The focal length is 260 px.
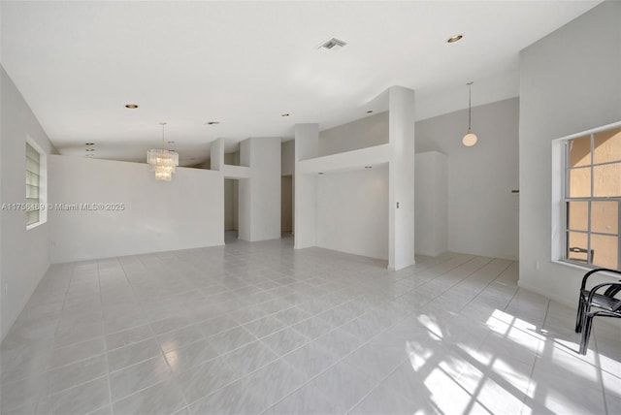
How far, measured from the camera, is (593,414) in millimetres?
1606

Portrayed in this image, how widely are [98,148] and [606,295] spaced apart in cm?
1193

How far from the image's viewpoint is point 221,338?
2.49m

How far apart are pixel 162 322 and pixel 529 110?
5.48m

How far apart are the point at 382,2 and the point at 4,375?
4496 millimetres

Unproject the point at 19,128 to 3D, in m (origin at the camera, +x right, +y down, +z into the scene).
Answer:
(-3.79, -1.03, 3.41)

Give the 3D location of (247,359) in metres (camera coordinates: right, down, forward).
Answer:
(-0.52, 1.26, 2.16)

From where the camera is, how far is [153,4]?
2398 mm

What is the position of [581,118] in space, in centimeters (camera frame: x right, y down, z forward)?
(324, -106, 312)

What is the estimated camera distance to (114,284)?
4.18 metres

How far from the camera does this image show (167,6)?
2.44 m

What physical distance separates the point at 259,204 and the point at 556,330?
751 centimetres

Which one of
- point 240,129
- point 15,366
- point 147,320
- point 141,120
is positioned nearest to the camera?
point 15,366

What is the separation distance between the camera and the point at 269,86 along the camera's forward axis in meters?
4.42

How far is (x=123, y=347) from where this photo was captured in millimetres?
2354

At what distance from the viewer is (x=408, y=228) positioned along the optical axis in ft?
17.1

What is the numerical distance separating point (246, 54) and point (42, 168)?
5.14 m

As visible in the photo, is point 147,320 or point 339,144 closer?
point 147,320

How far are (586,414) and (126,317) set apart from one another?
4040mm

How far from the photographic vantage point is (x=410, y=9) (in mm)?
2709

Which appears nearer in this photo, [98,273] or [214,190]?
[98,273]

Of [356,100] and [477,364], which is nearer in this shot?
[477,364]

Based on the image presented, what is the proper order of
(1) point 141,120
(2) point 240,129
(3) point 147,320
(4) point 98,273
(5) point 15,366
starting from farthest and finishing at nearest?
(2) point 240,129 → (1) point 141,120 → (4) point 98,273 → (3) point 147,320 → (5) point 15,366
